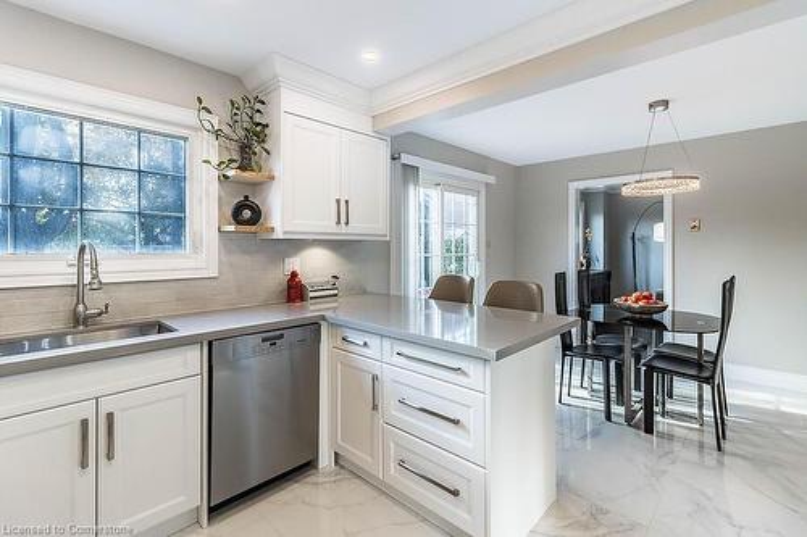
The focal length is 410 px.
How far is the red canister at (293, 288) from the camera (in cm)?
292.4
